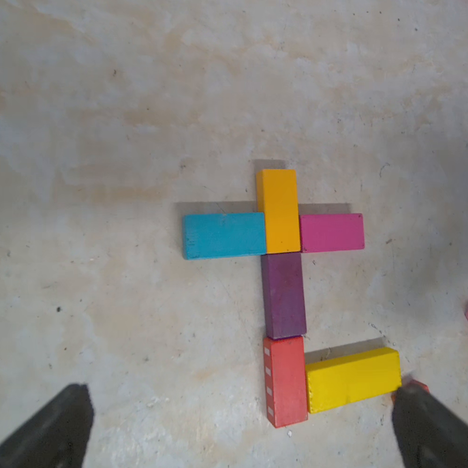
Prompt: can u tell if the red block at pixel (283,352) is left or right of gripper
Response: right

Prompt: Measure the sideways offset of the purple block at pixel (280,265) from the jaws. Use centimetres. Number only. Use signs: + is right.
Response: 3.7

Prompt: distance left right from fingers to the teal block at pixel (214,234)? Use centimetres. Number only. Positive means right.
Response: -1.1

